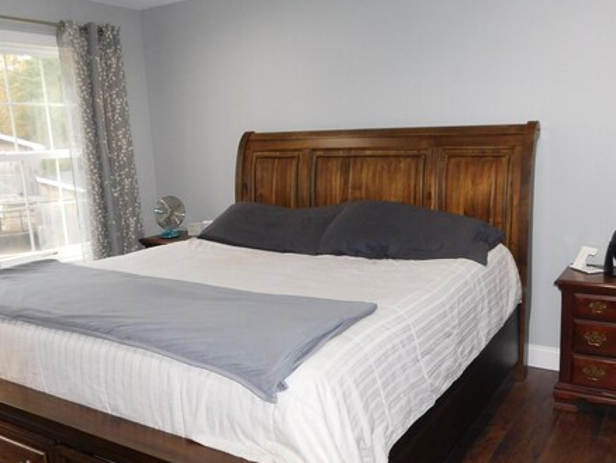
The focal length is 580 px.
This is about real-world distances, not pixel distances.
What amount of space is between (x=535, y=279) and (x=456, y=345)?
3.95 feet

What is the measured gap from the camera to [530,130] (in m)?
3.02

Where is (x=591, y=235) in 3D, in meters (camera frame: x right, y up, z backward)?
(1.52, -0.02, -3.02)

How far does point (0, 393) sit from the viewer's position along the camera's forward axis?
214 centimetres

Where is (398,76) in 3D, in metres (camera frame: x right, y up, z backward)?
(0.55, 0.93, -3.53)

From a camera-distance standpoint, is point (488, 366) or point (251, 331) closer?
point (251, 331)

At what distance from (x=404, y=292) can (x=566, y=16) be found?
178cm

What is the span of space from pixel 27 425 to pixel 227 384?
2.86 ft

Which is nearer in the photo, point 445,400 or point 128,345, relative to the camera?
point 128,345

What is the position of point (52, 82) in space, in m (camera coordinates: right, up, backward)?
(-1.79, 1.05, -4.28)

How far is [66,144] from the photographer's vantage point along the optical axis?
437 centimetres

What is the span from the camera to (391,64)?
3542mm

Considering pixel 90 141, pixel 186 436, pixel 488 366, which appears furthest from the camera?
pixel 90 141

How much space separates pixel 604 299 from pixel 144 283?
2.05 metres

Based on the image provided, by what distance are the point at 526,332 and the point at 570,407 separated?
0.55 meters

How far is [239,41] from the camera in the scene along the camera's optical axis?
4.20m

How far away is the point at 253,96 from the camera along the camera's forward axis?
420 cm

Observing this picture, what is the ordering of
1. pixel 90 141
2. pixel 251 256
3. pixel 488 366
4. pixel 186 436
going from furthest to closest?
pixel 90 141 > pixel 251 256 > pixel 488 366 > pixel 186 436

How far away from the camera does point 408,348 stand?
1914 millimetres

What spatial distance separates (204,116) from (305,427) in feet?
11.2

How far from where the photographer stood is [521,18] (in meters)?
3.08

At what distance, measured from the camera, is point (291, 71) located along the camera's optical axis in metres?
3.98

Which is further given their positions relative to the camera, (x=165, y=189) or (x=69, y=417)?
(x=165, y=189)
